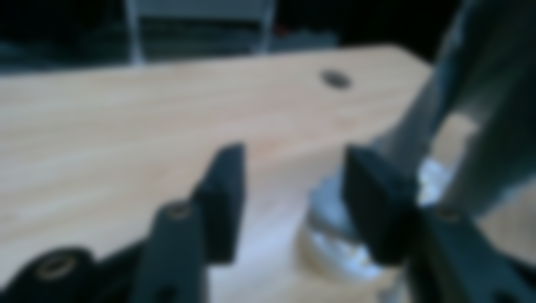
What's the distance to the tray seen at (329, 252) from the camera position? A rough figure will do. Somewhere near 178 mm.
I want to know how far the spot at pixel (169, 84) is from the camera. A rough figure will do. That's 318 mm.
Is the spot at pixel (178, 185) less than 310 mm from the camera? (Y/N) Y
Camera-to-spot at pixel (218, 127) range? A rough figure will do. Estimated at 283 mm.
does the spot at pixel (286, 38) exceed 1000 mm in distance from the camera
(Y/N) Y
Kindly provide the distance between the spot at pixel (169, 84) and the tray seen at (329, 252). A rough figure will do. They're about 253 mm apart.
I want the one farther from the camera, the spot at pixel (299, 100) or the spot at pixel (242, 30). The spot at pixel (242, 30), it's more distant.
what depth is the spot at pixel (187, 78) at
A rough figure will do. Close to 334 mm.
